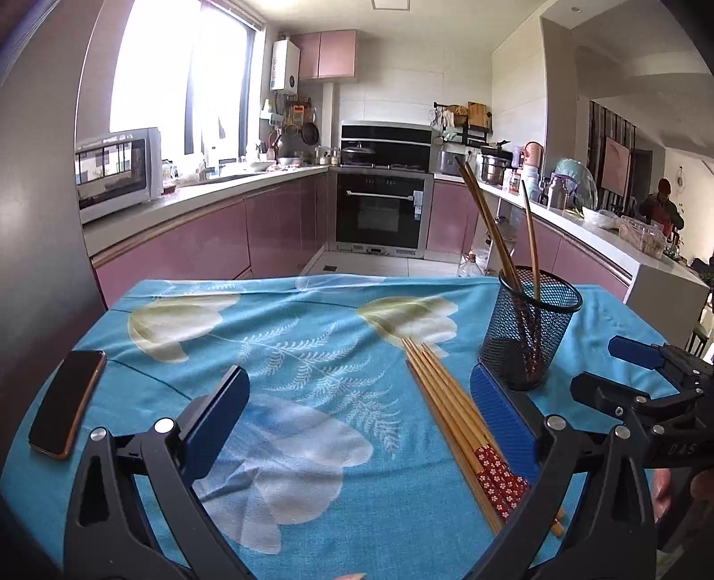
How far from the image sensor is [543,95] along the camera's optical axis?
3.866 ft

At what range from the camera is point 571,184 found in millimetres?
1081

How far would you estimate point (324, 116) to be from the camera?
2.45 metres

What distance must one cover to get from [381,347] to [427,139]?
268.4cm

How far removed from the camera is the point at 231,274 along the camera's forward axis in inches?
40.22

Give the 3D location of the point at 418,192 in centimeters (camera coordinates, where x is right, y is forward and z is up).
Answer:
(51.1, 223.6, 82.7)

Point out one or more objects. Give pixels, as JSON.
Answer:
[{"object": "dark smartphone", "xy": [67, 402]}]

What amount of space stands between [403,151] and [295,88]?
1270 mm

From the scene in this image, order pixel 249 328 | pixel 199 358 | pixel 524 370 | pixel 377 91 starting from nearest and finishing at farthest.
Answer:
pixel 524 370 → pixel 199 358 → pixel 249 328 → pixel 377 91

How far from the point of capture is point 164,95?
98.5 centimetres

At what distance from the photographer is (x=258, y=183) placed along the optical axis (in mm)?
1126

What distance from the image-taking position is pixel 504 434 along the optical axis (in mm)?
79

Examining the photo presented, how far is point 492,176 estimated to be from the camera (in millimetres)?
1829

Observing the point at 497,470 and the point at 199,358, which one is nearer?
the point at 497,470

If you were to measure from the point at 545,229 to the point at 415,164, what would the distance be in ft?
5.99

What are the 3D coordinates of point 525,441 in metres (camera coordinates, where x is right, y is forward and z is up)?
(0.053, 0.066, -0.048)

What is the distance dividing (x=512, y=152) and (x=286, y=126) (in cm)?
207.3

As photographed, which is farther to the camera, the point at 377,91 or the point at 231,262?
the point at 377,91
